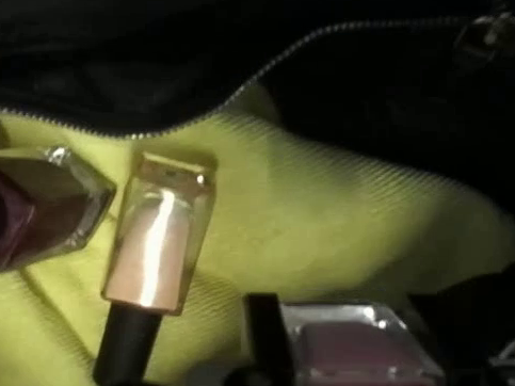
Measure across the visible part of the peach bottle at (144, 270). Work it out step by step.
Actual size ≈ 2.6 cm
Endpoints: (109, 263), (190, 281)
Apparent size = √((190 - 109)² + (281 - 263)²) = 83 px
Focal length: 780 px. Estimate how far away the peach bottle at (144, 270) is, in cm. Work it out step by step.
Depth = focal length · actual size / apparent size = 780 · 2.6 / 83 = 24.4 cm
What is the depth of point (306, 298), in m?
0.26
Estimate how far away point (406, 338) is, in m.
0.16
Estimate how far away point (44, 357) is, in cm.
26.0
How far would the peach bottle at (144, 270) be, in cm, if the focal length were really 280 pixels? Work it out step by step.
Depth = focal length · actual size / apparent size = 280 · 2.6 / 83 = 8.8 cm
